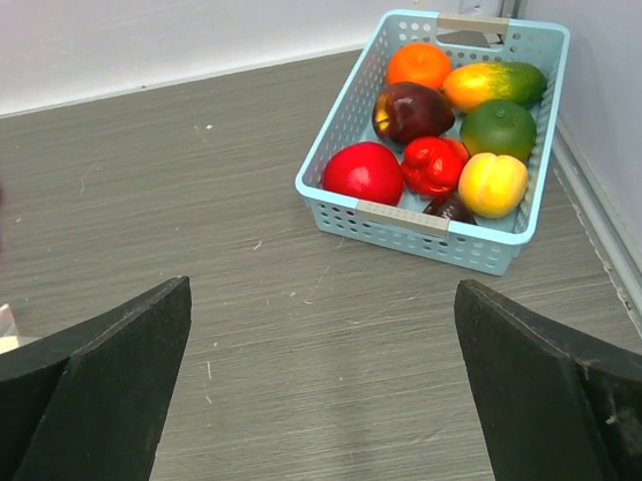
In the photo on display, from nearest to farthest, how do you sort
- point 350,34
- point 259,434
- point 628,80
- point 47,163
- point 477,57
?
point 259,434
point 628,80
point 477,57
point 47,163
point 350,34

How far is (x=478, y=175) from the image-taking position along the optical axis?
1.409ft

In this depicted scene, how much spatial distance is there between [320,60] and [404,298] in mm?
388

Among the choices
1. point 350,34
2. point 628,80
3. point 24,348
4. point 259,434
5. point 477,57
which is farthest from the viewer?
point 350,34

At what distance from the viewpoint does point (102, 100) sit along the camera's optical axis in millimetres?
669

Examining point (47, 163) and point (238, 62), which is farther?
point (238, 62)

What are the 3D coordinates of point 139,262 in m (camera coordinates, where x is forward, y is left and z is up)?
(0.499, 0.199, -0.024)

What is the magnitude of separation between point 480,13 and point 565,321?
483 mm

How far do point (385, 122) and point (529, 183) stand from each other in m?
0.160

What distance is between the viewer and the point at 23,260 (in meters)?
0.526

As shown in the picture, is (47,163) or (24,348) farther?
(47,163)

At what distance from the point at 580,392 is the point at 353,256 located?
1.276 feet

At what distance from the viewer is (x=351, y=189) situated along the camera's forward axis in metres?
0.427

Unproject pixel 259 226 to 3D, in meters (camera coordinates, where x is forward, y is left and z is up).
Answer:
(0.502, 0.068, 0.015)

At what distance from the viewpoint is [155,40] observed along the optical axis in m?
0.640

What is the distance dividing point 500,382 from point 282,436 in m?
0.310

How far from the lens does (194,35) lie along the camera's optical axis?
640 mm

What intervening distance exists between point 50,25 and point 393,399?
2.106ft

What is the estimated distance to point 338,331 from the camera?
423mm

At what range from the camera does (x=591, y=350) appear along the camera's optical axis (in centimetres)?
8.5

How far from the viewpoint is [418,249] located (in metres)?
0.437

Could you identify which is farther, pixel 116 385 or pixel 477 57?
pixel 477 57

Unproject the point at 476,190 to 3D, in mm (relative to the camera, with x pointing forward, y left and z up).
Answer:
(429, -148, 47)
